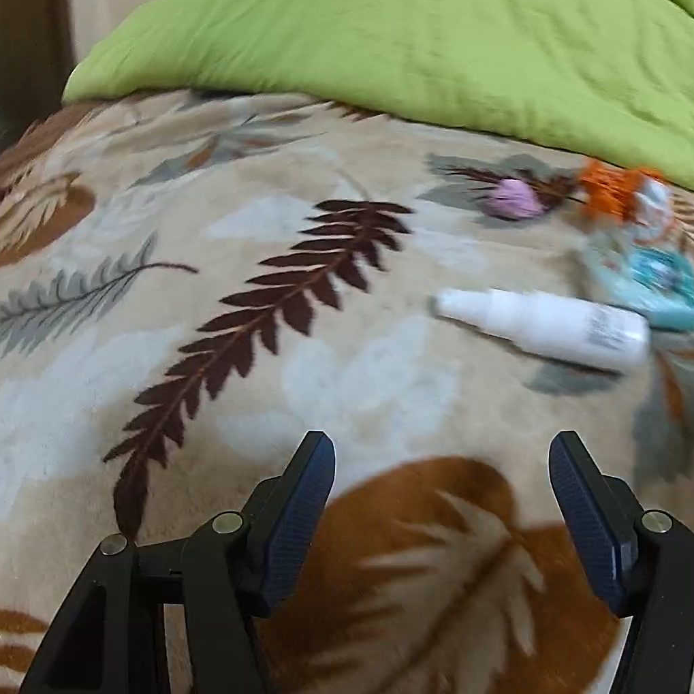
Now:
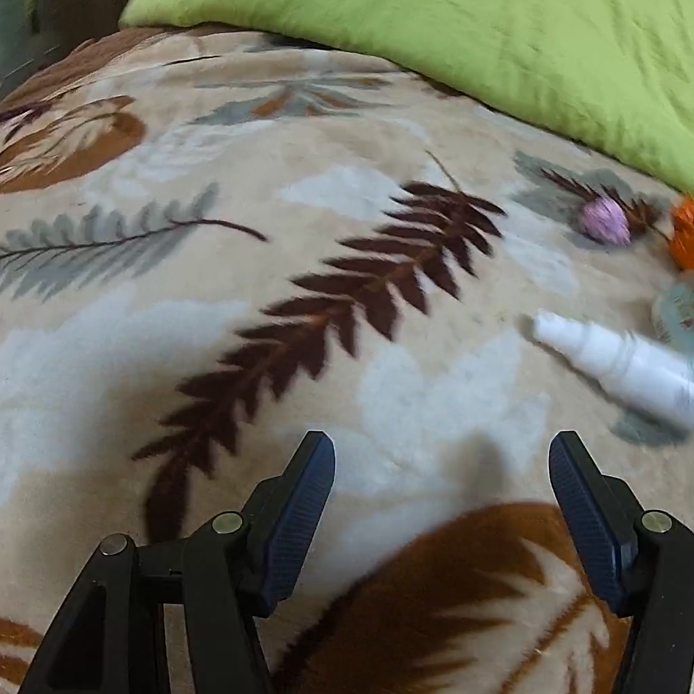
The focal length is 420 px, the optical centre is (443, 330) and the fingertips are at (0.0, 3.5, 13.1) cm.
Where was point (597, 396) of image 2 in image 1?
[513, 356]
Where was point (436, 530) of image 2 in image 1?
[354, 488]
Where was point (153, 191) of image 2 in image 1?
[107, 249]
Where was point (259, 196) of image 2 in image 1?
[190, 237]
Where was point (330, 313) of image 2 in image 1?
[255, 322]
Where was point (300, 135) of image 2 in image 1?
[221, 179]
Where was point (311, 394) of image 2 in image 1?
[242, 389]
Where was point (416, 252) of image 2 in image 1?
[328, 259]
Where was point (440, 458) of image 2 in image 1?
[356, 427]
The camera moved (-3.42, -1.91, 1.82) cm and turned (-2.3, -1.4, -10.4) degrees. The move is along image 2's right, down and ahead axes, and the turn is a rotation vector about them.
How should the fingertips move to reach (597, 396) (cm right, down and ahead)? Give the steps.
Match in image 1: (513, 356)
Lens distortion: too large to triangulate
Depth ~ 17.4 cm
Right of the camera ~ 6.8 cm
Down from the camera ~ 2.9 cm
From the fingertips = (right, down, depth) - fingertips = (6.8, 2.9, 17.4) - (0.0, 3.5, 13.1) = (6.8, -0.6, 4.3) cm
Is that point where the fingertips would close? no
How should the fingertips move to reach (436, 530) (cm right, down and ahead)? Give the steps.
Match in image 1: (354, 488)
Lens distortion: too large to triangulate
Depth ~ 12.1 cm
Right of the camera ~ -0.2 cm
Down from the camera ~ 6.3 cm
From the fingertips = (right, down, depth) - fingertips = (-0.2, 6.3, 12.1) - (0.0, 3.5, 13.1) = (-0.2, 2.8, -1.0) cm
Is that point where the fingertips would close? no
